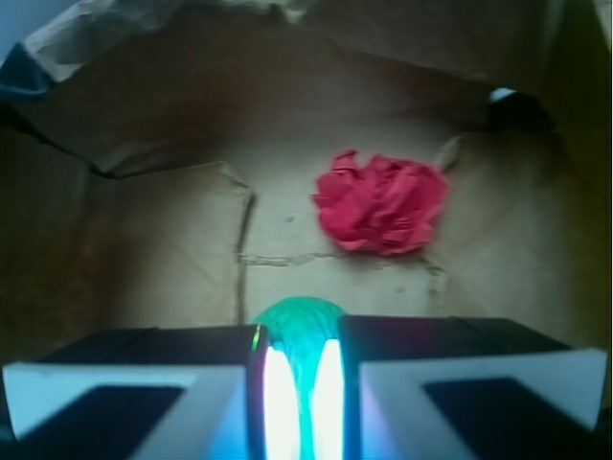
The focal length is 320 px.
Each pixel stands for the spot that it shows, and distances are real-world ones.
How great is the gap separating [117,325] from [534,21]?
0.233m

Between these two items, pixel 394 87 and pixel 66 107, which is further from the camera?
pixel 394 87

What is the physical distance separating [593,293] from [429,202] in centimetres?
8.5

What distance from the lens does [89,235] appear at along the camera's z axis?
188 millimetres

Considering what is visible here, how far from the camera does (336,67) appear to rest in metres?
0.161

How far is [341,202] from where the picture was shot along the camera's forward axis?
0.461 ft

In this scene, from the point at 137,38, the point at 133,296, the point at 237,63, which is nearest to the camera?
the point at 137,38

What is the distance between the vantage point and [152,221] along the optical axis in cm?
19.1

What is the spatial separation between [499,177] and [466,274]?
0.177 ft

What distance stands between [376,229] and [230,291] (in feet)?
0.279

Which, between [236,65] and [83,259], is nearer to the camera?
[236,65]

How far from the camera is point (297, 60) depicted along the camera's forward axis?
6.14 inches

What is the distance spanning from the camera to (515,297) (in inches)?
5.92

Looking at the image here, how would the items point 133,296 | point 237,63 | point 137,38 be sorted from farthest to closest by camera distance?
point 133,296 → point 237,63 → point 137,38

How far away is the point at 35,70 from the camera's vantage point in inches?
3.75

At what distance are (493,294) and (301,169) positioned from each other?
12.2 cm

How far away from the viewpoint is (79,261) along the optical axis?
18.4 cm

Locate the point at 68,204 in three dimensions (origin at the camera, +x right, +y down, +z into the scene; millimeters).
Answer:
(-127, -17, 173)

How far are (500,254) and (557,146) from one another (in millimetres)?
58

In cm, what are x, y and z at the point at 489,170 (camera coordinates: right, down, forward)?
(10.5, -3.4, 16.1)

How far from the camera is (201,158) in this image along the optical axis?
0.194 metres

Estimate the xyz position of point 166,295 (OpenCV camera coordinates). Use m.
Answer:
(-0.071, 0.035, 0.179)

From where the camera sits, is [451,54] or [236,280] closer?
[451,54]
